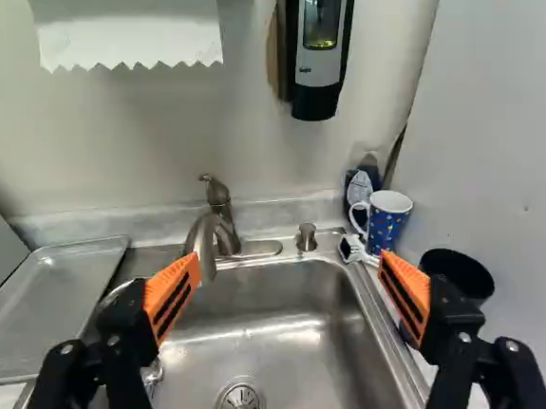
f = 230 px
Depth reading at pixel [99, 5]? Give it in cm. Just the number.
24.1
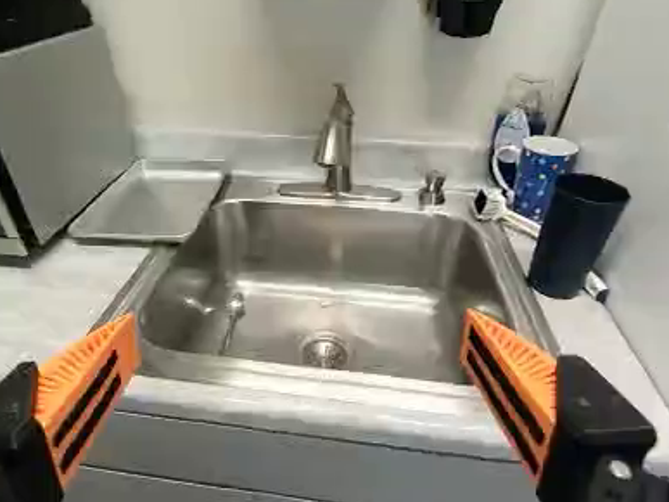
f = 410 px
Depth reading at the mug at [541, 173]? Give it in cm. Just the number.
74.9
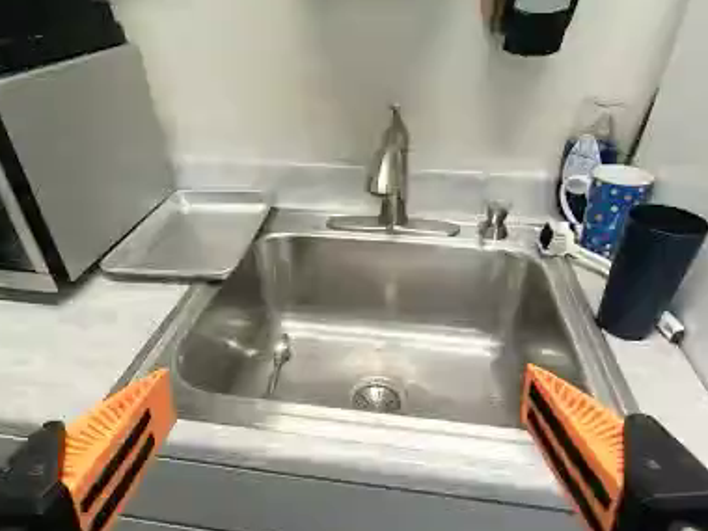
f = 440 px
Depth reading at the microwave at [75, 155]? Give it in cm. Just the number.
66.4
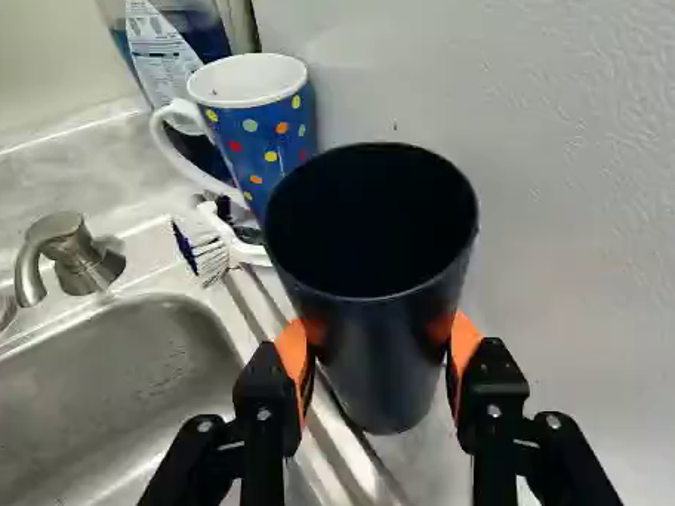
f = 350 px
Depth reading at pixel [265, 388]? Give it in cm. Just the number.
12.5
